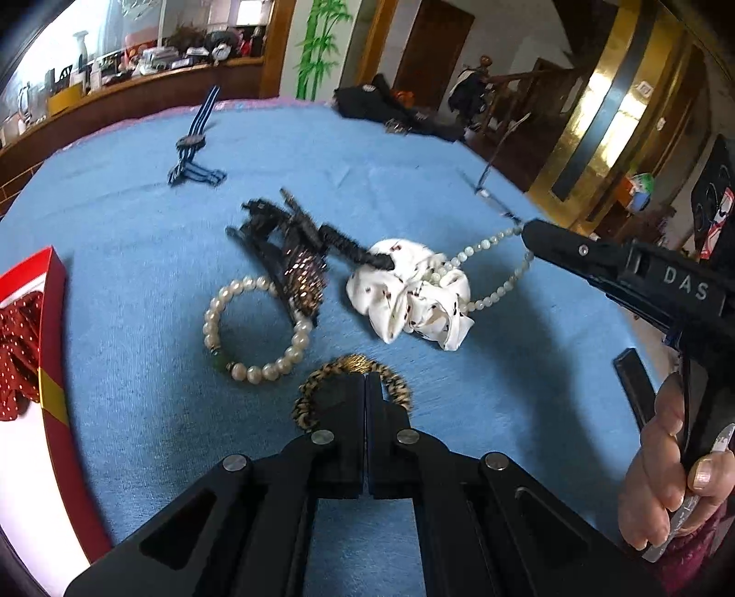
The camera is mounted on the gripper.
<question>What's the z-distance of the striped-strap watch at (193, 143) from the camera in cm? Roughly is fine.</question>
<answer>roughly 27 cm</answer>
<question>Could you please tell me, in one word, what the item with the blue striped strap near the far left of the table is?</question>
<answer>Watch</answer>
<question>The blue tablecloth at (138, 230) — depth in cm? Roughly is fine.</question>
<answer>roughly 18 cm</answer>
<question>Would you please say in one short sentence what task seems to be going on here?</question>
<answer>A hand-held gripper seems to be picking up or sorting small accessories on a table.</answer>
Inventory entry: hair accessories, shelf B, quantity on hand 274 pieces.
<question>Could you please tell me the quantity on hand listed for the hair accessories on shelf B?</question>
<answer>274 pieces</answer>
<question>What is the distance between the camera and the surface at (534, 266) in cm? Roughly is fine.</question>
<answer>roughly 28 cm</answer>
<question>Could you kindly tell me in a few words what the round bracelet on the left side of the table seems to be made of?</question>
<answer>Pearl-like beads</answer>
